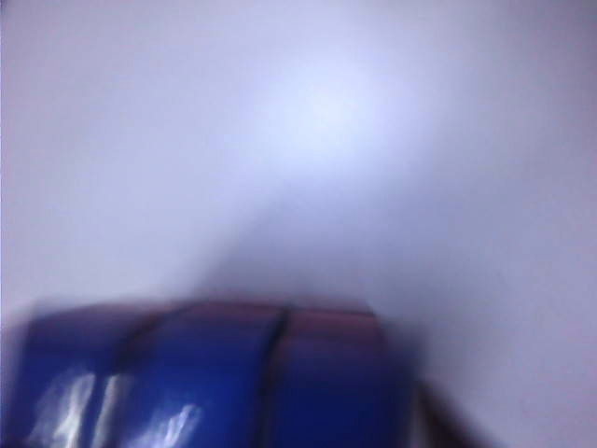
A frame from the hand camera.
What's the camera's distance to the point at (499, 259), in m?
0.105 meters.
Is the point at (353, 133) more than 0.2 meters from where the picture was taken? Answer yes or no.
No.
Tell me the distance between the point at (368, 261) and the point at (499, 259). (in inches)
1.2 inches.
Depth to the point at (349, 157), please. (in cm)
10.8 centimeters.
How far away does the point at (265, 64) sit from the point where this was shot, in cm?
11.0 centimeters.
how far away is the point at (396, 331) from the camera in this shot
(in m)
0.107 meters.
